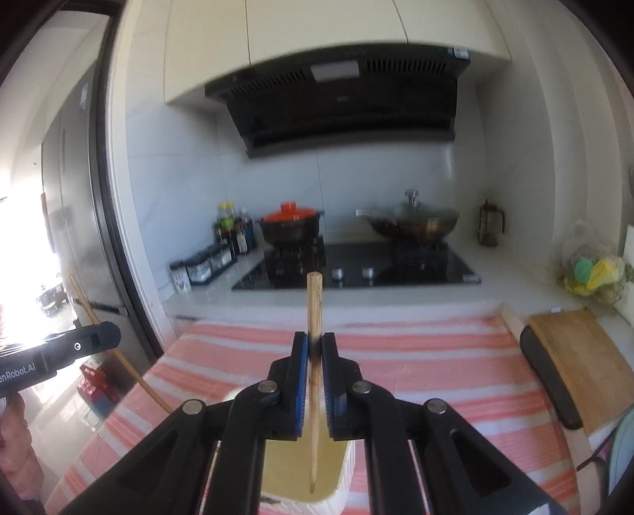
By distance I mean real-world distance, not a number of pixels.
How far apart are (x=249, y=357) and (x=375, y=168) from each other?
87.6cm

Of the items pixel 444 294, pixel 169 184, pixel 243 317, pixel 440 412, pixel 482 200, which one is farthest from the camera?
pixel 482 200

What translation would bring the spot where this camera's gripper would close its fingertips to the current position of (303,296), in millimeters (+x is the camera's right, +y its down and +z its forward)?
(-25, 23, 519)

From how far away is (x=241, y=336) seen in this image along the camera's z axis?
0.592 metres

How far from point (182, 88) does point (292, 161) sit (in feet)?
1.923

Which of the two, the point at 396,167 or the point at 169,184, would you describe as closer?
the point at 169,184

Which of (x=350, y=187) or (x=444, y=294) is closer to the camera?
(x=444, y=294)

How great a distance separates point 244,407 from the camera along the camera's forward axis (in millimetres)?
68

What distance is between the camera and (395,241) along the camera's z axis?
2.414 ft

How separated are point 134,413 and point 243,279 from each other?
55.0 cm

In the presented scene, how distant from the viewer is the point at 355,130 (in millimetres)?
829

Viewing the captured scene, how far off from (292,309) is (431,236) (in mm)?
451

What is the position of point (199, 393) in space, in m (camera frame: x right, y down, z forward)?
(-0.228, 0.241, 0.413)

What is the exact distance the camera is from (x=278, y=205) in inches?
43.23

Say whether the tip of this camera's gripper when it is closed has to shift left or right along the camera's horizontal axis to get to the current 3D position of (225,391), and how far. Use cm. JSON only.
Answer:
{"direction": "left", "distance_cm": 17.2}

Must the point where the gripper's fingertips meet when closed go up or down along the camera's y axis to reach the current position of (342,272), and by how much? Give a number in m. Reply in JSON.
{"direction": "up", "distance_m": 0.041}

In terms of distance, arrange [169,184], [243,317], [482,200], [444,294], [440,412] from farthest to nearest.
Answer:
1. [482,200]
2. [169,184]
3. [243,317]
4. [444,294]
5. [440,412]

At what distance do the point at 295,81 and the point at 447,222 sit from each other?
69.3cm

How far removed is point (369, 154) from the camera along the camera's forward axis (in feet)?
3.049

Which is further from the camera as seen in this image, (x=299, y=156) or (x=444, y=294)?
(x=299, y=156)

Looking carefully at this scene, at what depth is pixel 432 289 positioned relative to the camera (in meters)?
0.583

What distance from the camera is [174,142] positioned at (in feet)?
2.415

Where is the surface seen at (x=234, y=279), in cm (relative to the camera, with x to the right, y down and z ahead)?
(-27.3, 1.9, 82.3)

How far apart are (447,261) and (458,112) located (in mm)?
697

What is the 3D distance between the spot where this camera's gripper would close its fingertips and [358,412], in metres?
0.059

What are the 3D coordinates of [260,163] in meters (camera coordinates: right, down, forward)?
(-0.243, -0.516, 1.034)

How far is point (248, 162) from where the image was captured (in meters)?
1.041
